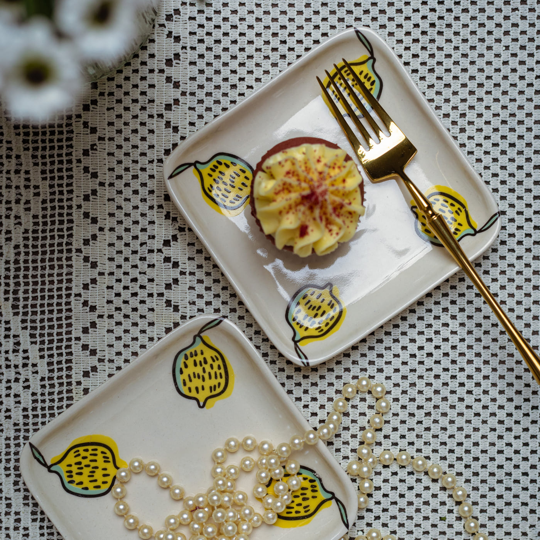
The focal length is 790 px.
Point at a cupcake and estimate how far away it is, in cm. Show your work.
Position in the image: (306, 195)
Endpoints: (290, 139), (324, 253)
Apparent span = sqrt((324 - 290)**2 + (253 - 139)**2) = 119 px
Real span ~ 5.5 cm
Depth = focal length * real span / apparent span = 790 * 5.5 / 119 = 36.5 cm
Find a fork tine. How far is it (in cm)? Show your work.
Position in the image: (343, 122)
Endpoints: (317, 78), (361, 155)
Apparent span = sqrt((361 - 317)**2 + (155 - 78)**2) = 89 px
Real span ~ 4.3 cm
Depth = focal length * real span / apparent span = 790 * 4.3 / 89 = 38.2 cm
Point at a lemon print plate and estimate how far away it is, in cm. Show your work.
Position in the image: (385, 230)
Endpoints: (212, 122), (439, 281)
Apparent span = sqrt((439 - 212)**2 + (281 - 122)**2) = 277 px
Real span ~ 13.6 cm
Depth = focal length * real span / apparent span = 790 * 13.6 / 277 = 38.8 cm
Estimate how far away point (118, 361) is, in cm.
38.9
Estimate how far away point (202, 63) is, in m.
0.390
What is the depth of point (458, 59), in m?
0.393
